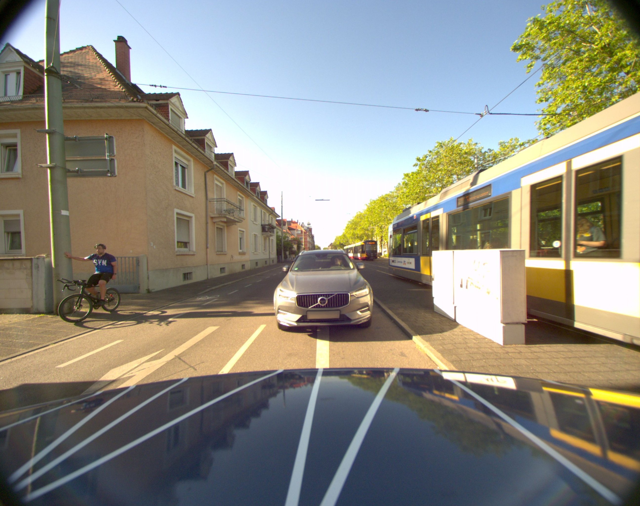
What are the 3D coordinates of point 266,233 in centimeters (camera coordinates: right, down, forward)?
(-658, -261, 2683)

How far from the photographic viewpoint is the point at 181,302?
27.8 feet

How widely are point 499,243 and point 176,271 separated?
495 inches

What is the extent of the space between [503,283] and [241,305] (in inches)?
278

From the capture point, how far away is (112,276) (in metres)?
6.29

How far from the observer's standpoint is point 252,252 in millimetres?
22864

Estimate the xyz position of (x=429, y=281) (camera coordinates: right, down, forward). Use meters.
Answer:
(3.66, 0.88, 7.62)

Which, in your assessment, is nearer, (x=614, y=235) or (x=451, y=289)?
(x=614, y=235)

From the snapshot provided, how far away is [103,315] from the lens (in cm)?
617

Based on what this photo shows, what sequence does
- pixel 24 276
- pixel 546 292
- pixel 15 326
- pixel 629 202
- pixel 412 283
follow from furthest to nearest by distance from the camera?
pixel 412 283
pixel 24 276
pixel 15 326
pixel 546 292
pixel 629 202

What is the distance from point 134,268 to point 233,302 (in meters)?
4.62

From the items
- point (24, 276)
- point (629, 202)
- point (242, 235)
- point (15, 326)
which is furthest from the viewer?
point (242, 235)

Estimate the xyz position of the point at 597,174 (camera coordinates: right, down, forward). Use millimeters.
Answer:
(3608, -1061, 2937)

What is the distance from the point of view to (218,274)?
1540cm

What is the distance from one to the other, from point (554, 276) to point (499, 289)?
1051mm

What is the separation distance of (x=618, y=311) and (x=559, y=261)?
172cm

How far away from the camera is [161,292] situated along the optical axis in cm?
997

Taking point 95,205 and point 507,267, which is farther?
point 95,205

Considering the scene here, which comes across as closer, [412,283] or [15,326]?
[15,326]

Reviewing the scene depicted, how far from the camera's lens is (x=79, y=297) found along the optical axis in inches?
219

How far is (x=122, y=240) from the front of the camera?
922 centimetres

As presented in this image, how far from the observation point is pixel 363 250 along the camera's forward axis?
38.0m

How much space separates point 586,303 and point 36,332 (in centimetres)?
1029
